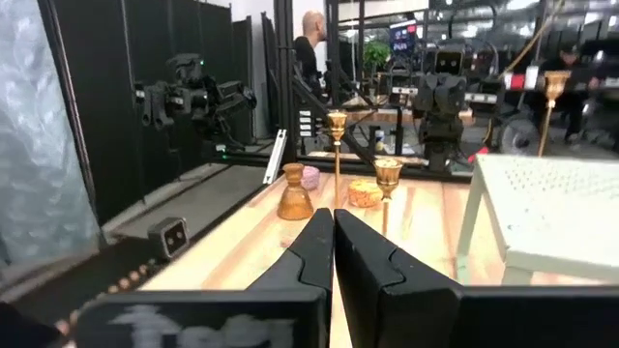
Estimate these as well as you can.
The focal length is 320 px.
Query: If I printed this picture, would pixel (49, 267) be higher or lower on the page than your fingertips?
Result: lower
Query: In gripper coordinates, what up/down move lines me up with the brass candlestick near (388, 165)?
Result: down by 5.5 cm
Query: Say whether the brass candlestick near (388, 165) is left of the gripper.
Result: nope
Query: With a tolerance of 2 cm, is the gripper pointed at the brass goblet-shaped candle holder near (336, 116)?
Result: nope
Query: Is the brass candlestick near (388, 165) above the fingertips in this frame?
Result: yep
